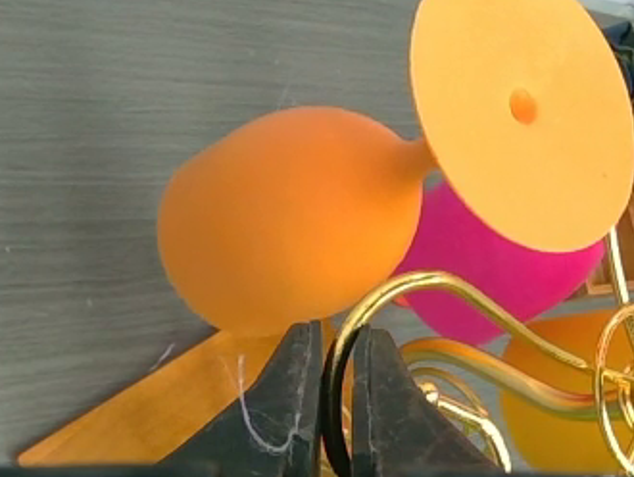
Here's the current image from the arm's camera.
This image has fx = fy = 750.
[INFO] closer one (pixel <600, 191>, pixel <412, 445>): pixel <412, 445>
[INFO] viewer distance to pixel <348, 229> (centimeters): 24.8
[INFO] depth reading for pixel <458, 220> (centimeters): 34.5
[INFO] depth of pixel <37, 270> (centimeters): 45.2
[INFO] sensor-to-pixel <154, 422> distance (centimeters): 44.0
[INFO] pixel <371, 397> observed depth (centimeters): 10.3
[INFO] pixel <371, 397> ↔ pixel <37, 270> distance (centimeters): 39.0
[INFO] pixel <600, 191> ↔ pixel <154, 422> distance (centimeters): 32.3
